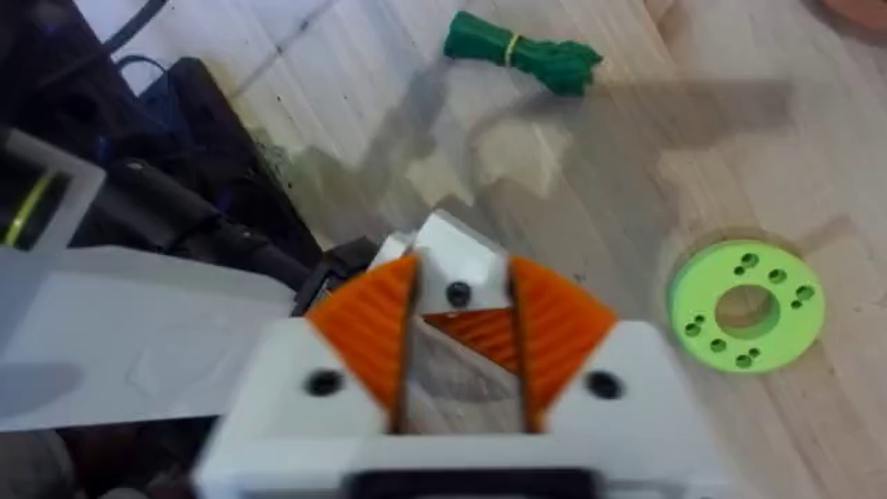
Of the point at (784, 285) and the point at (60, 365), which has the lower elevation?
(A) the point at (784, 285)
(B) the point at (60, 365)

(A)

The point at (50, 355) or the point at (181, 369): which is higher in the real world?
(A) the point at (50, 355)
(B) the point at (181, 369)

(A)

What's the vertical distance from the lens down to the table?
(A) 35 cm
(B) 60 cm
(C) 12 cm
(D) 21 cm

(A)

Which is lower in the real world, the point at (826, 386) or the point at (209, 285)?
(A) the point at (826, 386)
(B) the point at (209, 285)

(A)

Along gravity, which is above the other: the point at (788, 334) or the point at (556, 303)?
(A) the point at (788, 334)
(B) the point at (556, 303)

(B)

